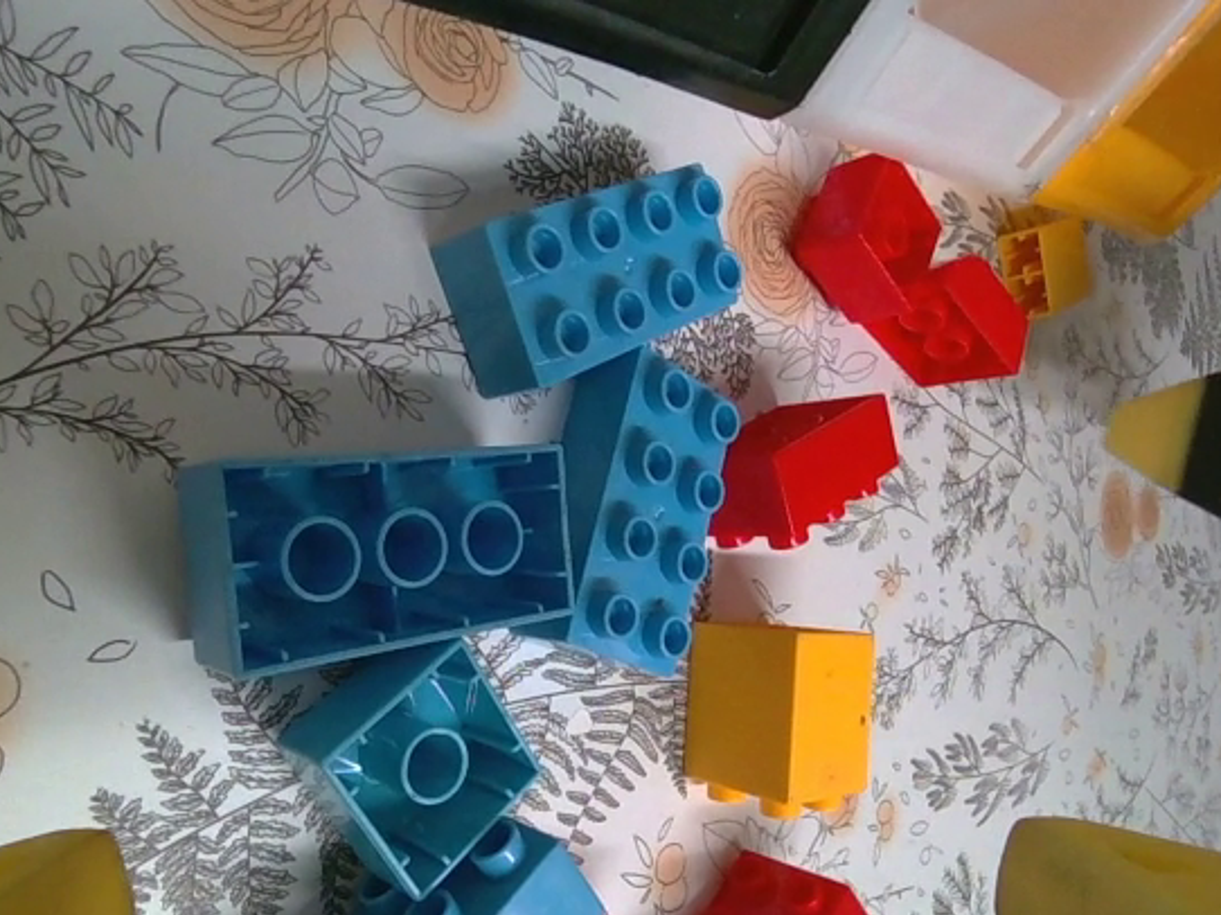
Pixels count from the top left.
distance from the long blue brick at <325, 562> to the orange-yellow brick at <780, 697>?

109 mm

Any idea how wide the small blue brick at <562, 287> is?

31 mm

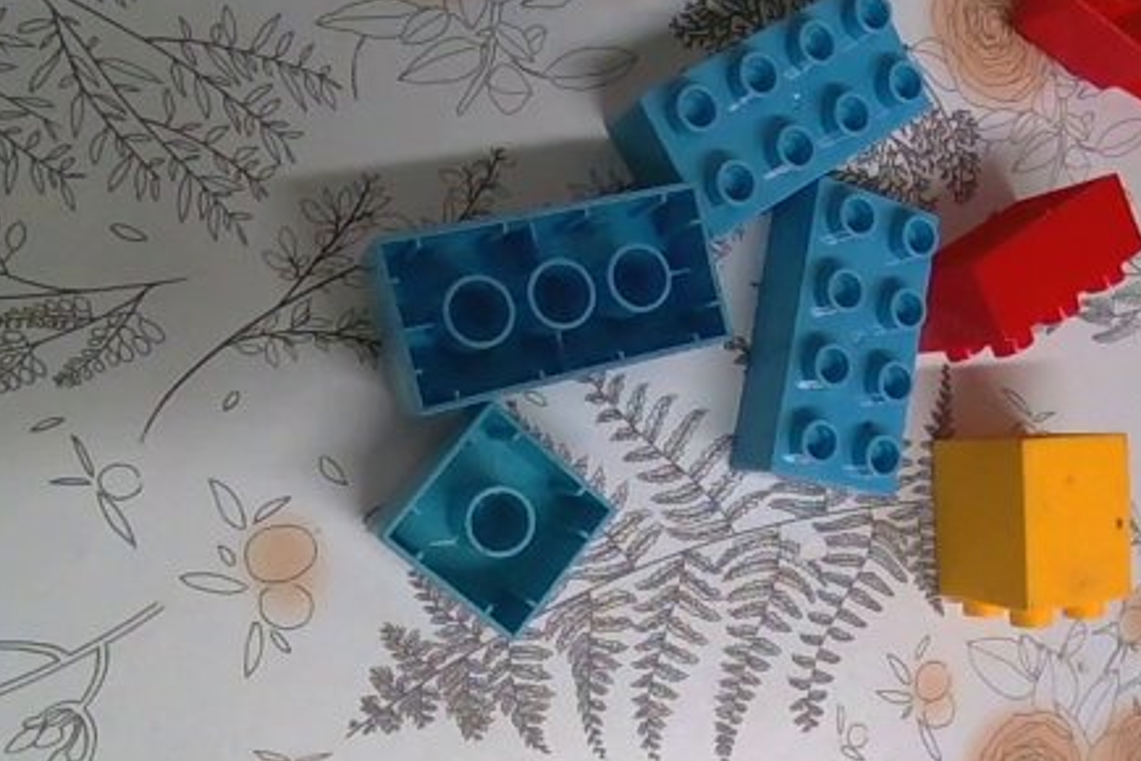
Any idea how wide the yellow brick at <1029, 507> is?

43 mm

